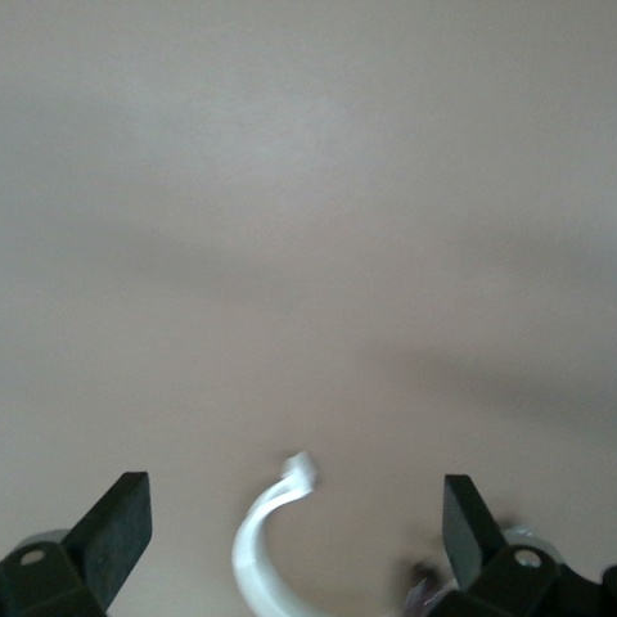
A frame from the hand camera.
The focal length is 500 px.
<question>Is the curved white clip at (265, 591) inside 6.6 in of the manipulator's finger tips?
[a] No [b] Yes</question>
<answer>[a] No</answer>
